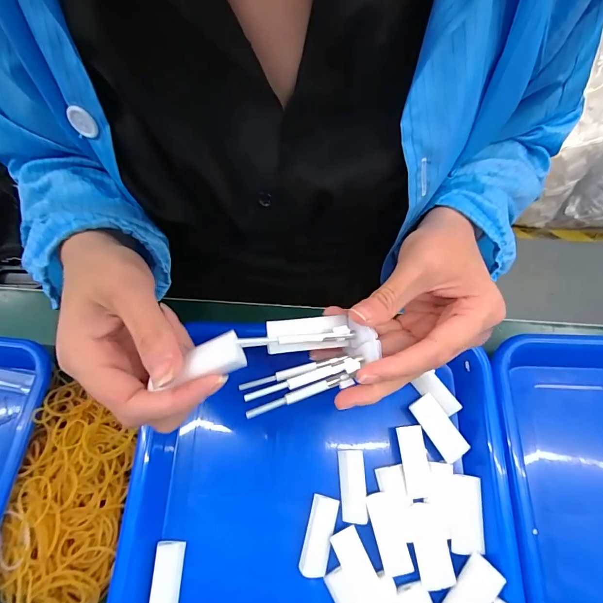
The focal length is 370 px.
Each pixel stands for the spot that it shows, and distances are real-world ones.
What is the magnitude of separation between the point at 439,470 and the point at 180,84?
28.7 cm

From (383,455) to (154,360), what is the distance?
0.179 meters

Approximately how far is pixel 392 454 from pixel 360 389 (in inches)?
3.63

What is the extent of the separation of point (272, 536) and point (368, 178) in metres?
0.247

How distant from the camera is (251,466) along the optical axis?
0.900 feet

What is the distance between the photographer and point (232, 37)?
187 mm

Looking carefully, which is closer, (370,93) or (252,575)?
(370,93)

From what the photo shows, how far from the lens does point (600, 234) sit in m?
1.155

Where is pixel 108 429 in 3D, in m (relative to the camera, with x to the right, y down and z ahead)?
(-0.144, 0.096, 0.276)

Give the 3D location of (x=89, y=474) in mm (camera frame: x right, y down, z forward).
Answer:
(-148, 120, 258)

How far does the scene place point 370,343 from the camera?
0.193 metres

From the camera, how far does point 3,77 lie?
0.245 m

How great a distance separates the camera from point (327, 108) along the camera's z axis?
20.3 centimetres

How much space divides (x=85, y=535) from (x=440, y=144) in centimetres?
33.5

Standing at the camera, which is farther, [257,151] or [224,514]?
[224,514]

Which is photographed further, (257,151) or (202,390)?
(257,151)

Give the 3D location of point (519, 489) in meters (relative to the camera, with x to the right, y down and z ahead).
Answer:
(0.142, 0.122, 0.240)

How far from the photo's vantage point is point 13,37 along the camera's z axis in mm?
204

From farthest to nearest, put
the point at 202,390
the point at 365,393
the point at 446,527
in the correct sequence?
the point at 446,527, the point at 365,393, the point at 202,390

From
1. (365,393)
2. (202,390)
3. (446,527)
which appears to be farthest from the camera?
(446,527)

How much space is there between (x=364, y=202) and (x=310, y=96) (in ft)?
0.220

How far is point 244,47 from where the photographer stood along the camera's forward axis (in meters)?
0.190

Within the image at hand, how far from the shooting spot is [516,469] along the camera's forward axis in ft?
0.804
